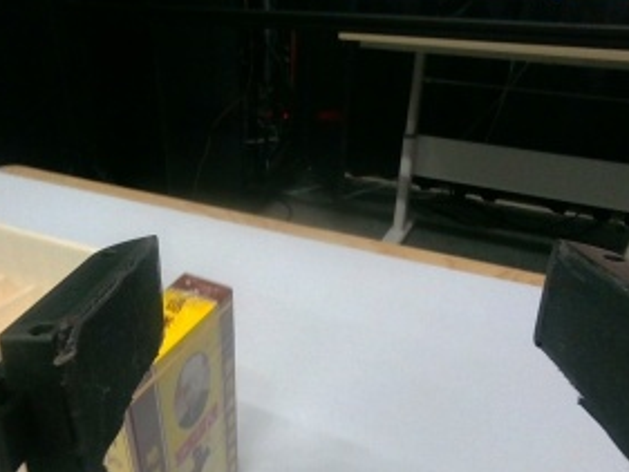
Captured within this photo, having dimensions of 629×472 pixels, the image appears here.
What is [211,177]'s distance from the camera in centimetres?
181.8

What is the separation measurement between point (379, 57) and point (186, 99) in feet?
2.269

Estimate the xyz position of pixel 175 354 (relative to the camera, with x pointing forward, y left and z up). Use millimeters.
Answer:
(157, 45, -39)

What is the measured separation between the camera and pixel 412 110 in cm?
163.7

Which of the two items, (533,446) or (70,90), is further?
(70,90)

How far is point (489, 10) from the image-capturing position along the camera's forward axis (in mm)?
1835

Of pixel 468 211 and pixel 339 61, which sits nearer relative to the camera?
pixel 339 61

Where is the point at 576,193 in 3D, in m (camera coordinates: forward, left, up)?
(1.642, -0.873, 0.142)

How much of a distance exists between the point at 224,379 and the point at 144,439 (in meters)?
0.047

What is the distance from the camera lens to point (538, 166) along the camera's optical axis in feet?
5.426

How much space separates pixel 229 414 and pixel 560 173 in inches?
66.47

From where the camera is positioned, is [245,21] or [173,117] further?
[173,117]

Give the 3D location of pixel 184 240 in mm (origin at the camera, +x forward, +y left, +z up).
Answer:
(471, 127, -4)

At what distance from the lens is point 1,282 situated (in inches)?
11.48

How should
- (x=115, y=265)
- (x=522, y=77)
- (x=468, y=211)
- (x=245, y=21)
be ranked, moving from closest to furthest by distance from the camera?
(x=115, y=265)
(x=245, y=21)
(x=522, y=77)
(x=468, y=211)

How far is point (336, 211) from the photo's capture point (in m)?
2.017

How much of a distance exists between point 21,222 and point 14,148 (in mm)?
955

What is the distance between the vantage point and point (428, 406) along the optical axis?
0.298 meters

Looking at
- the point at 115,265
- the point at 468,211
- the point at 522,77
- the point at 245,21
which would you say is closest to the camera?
the point at 115,265

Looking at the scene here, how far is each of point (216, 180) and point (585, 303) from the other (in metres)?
1.801

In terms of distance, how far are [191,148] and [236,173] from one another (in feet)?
0.618

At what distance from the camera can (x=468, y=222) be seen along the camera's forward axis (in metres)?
2.042

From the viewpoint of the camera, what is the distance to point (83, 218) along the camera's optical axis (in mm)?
507
